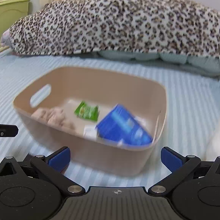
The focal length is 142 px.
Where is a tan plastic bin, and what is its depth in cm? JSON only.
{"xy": [72, 143], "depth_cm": 20.8}
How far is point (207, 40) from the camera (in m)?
0.456
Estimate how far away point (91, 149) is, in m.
0.201
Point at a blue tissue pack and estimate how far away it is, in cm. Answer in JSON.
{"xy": [123, 128], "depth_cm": 25.6}
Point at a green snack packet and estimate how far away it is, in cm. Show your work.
Position in the image: (86, 111)
Opposite edges: (76, 107), (98, 115)
Apparent span = √((98 - 76)² + (115 - 107)²) = 23 px
Real span ≈ 6.4 cm
Distance = focal length × real span / apparent span = 142 × 6.4 / 23 = 39.5 cm
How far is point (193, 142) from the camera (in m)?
0.314
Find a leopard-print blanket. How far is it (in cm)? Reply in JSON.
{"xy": [128, 26], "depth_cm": 51.7}
